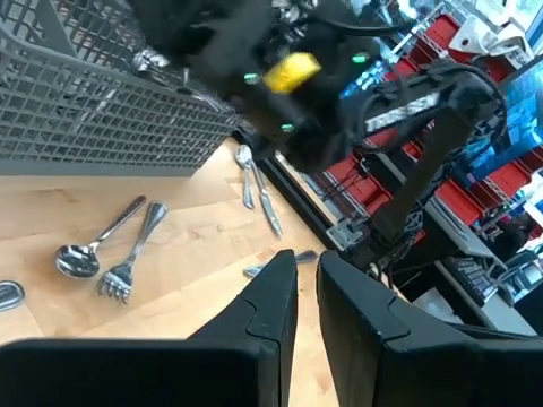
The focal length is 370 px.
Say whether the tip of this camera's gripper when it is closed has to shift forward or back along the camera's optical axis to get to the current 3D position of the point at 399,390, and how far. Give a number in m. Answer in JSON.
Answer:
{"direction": "back", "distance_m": 0.054}

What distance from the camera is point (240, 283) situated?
0.46 m

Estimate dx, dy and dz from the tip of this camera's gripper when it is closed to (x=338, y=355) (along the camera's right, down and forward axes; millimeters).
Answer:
(5, 16, -23)

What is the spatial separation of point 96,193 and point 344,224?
21.65 inches

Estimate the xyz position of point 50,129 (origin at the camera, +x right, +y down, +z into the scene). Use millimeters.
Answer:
(-197, -66, 326)

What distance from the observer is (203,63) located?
242mm

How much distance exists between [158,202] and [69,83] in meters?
0.18

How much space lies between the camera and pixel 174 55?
265mm

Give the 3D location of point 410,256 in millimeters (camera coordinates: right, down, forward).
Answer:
(421, 160, 1107)

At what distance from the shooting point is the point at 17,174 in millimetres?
337

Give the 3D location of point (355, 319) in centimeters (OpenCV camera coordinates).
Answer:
(1.7, 2.4, 7.4)

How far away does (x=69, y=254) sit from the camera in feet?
0.98

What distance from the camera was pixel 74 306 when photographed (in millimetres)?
286

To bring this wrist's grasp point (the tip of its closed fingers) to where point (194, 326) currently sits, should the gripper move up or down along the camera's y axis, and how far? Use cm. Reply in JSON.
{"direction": "down", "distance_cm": 10.0}

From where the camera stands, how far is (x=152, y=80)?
0.37 meters

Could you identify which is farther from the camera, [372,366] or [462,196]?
[462,196]

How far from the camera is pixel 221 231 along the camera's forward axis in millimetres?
508

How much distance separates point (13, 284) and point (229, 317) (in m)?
0.27

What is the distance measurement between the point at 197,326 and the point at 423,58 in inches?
93.94

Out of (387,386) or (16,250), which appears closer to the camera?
(387,386)

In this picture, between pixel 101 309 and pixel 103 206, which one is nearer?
pixel 101 309

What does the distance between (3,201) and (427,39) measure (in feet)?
8.03

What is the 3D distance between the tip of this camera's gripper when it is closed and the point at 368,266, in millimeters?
641

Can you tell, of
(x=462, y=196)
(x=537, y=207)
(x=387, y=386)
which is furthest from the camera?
(x=537, y=207)

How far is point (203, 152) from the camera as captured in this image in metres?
0.54

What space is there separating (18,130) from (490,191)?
2557 millimetres

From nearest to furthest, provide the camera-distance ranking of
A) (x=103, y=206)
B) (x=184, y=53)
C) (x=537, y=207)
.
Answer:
(x=184, y=53) → (x=103, y=206) → (x=537, y=207)
